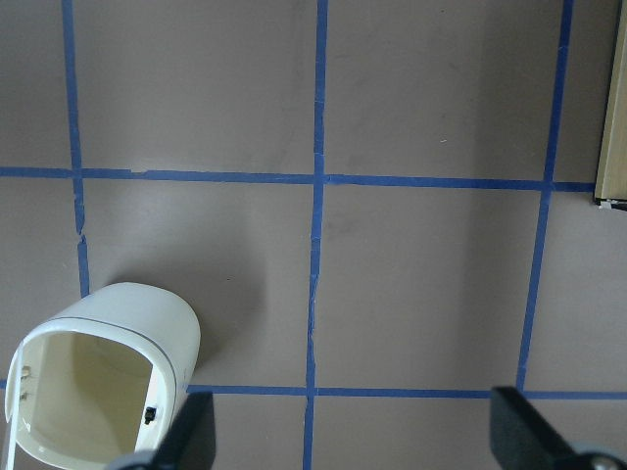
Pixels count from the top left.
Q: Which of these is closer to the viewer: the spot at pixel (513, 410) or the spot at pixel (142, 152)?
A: the spot at pixel (513, 410)
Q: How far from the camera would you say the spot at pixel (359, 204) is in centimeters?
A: 47 cm
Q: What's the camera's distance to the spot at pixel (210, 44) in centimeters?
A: 43 cm
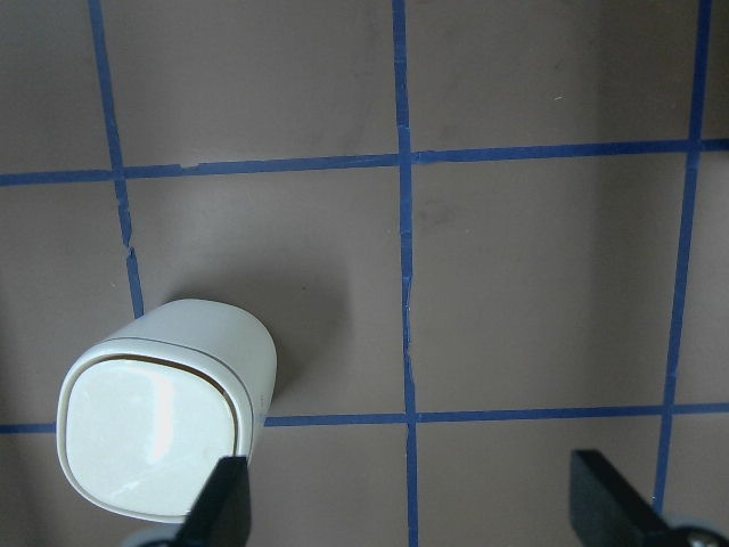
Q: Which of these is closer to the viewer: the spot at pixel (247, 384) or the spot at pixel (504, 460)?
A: the spot at pixel (247, 384)
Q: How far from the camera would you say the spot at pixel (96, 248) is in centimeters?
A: 46 cm
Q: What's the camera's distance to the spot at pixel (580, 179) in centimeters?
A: 44 cm
